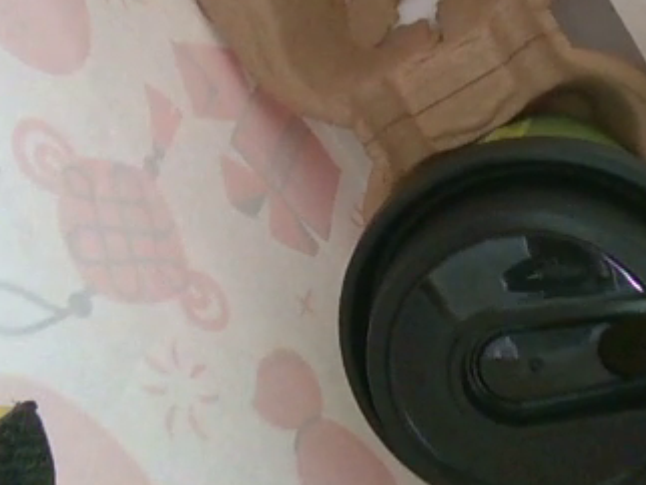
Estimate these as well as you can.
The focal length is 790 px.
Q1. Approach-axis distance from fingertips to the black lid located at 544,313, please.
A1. Close to 5.8 centimeters.

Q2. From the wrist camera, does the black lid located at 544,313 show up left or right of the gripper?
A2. Looks like right.

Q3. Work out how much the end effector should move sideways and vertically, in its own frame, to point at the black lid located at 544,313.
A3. Go 2.3 centimeters to the right and 2.7 centimeters down.

